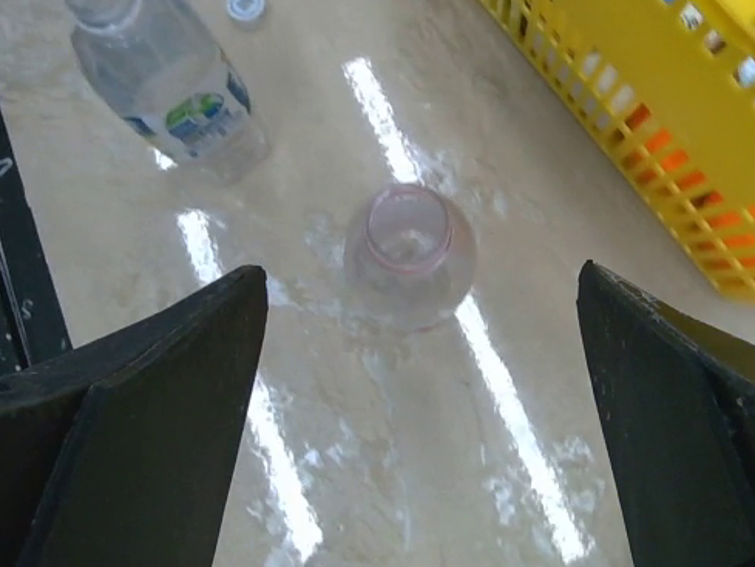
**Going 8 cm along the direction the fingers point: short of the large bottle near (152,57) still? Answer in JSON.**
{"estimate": true}

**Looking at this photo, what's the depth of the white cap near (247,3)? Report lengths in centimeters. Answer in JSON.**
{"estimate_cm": 46.3}

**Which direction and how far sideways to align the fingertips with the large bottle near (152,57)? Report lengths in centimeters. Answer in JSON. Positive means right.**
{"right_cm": -12.9}

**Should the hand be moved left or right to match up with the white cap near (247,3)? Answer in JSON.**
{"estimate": "left"}

